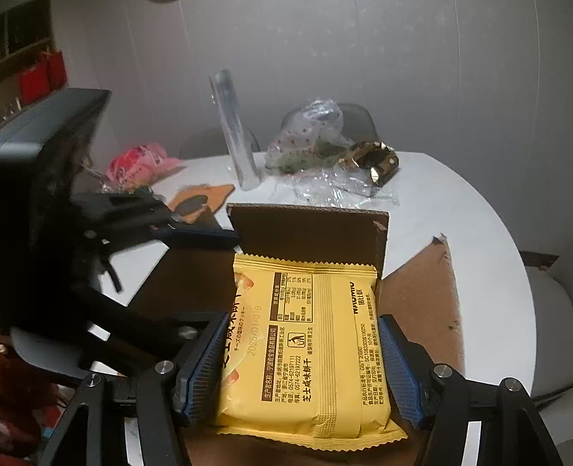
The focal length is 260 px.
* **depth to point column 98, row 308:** 9.4 cm
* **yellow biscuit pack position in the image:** column 314, row 343
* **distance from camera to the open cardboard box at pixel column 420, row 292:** 14.9 cm
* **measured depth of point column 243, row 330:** 10.7 cm
